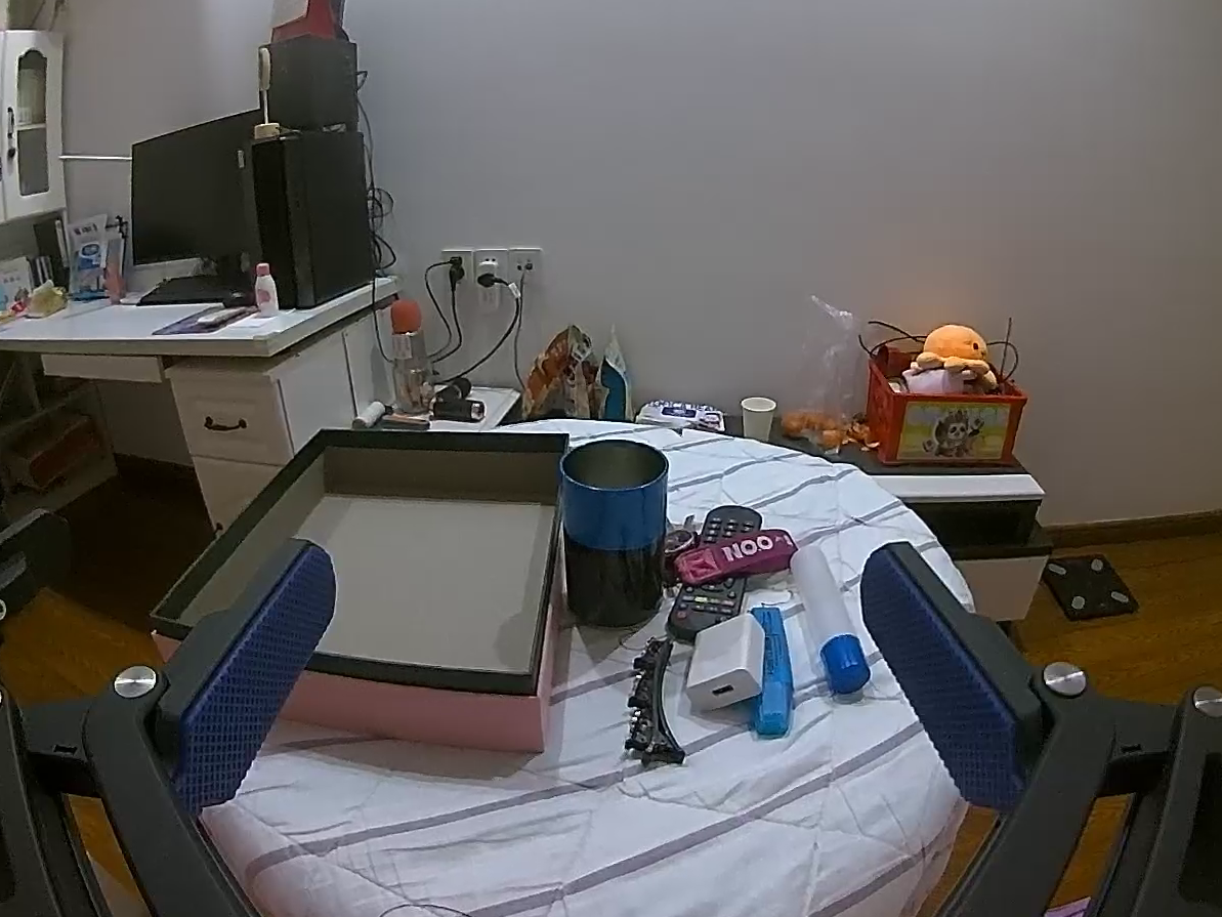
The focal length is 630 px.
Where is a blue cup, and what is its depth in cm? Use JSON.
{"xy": [596, 509], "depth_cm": 35.6}
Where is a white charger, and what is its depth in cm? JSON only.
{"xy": [727, 662], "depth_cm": 31.1}
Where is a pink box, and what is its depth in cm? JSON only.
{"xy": [437, 533], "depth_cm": 48.2}
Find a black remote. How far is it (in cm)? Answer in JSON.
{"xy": [699, 607], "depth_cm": 38.5}
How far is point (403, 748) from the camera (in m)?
0.280
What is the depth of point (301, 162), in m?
1.146
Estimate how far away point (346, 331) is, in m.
1.286
